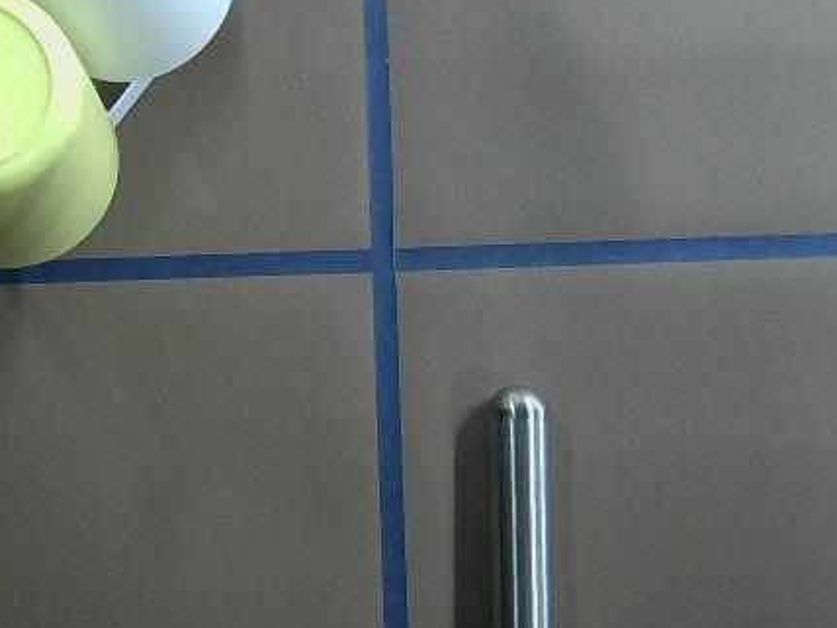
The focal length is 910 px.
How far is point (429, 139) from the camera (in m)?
0.377
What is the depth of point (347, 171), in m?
0.378
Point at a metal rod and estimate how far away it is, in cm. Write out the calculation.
Position in the image: (523, 529)
Endpoints: (498, 575), (549, 575)
Span in the image = 549 − 498 = 51 px
Actual span ≈ 2.0 cm
Depth = focal length × actual span ÷ span in the image = 910 × 2.0 ÷ 51 = 35.7 cm
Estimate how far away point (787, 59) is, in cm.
37.1
